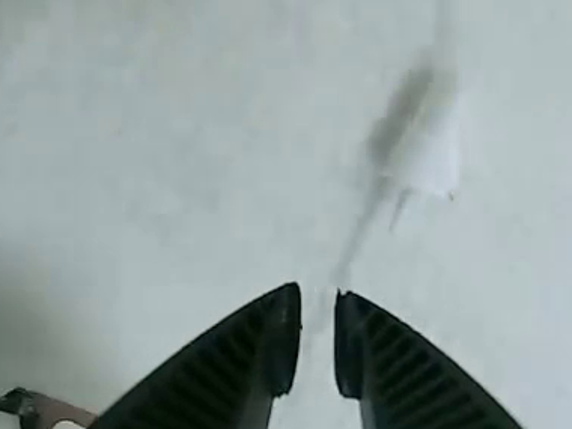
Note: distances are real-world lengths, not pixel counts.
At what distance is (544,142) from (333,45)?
0.082 m

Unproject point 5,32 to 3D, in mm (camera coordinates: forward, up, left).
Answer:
(227, 57, 88)

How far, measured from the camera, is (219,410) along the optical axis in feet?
0.337

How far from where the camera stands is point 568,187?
238mm

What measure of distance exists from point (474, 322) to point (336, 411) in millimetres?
64

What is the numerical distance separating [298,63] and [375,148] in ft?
0.126

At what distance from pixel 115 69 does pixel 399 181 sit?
0.102 m

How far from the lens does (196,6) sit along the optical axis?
225 mm

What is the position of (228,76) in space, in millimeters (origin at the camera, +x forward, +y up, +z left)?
(230, 46, 19)

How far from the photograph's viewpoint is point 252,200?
0.240 metres

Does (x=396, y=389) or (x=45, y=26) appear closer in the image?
(x=396, y=389)

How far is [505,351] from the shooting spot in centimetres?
25.4

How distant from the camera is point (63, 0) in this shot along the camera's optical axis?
22.5 centimetres

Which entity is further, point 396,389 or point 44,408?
point 44,408

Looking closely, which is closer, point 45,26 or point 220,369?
point 220,369

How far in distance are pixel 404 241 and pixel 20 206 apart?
0.435 feet

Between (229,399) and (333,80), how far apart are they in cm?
14.7

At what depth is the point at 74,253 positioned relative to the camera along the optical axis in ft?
0.802

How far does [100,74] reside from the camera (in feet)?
0.754

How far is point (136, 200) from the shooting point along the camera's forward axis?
0.240m

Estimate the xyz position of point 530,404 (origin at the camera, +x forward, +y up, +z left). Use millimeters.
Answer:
(260, -75, -97)
